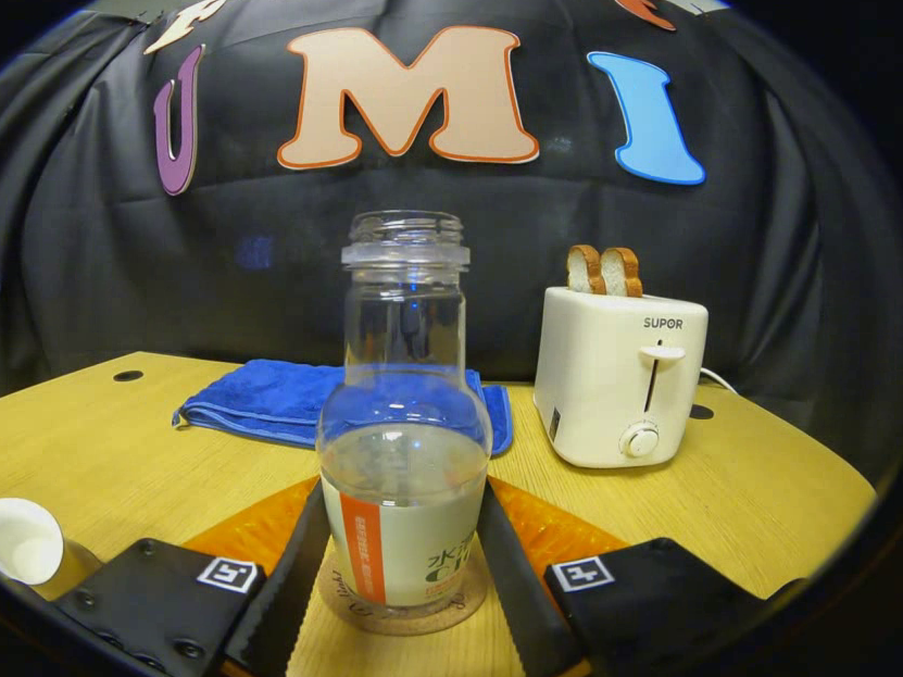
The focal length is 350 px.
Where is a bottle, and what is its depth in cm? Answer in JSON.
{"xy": [404, 441], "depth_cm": 9.4}
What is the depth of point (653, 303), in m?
0.215
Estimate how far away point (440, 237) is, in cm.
9.4
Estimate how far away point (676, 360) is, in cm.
21.0
